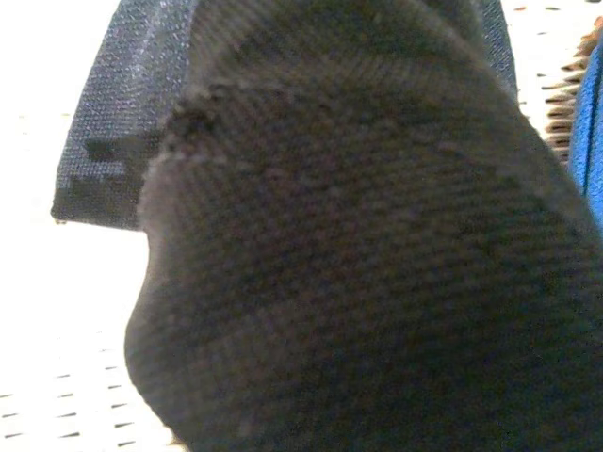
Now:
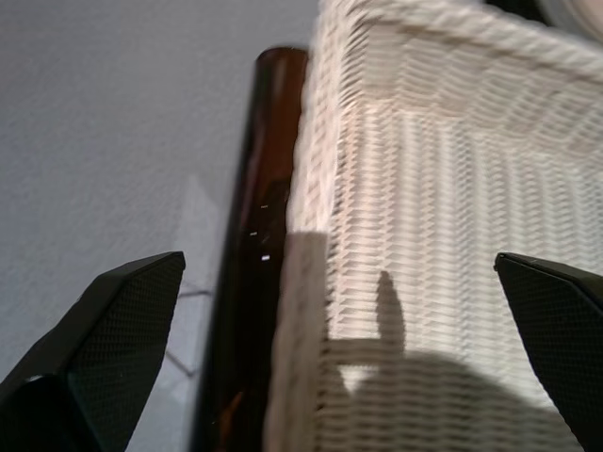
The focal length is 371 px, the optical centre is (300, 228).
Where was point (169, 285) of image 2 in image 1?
on the gripper
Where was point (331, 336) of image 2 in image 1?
out of view
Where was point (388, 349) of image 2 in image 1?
out of view
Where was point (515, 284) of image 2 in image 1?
on the gripper
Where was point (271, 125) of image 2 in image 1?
out of view
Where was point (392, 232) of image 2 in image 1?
out of view
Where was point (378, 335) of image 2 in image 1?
out of view
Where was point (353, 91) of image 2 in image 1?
out of view
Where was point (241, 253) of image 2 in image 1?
out of view
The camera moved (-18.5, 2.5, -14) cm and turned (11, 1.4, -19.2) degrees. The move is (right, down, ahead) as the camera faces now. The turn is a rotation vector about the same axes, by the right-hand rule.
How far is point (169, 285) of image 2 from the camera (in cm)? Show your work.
Match in image 1: it moves with the camera, so can't triangulate
Depth ~ 9.8 cm
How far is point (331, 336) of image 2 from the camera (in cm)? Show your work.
Match in image 1: out of view, so can't triangulate
Depth ~ 19.4 cm
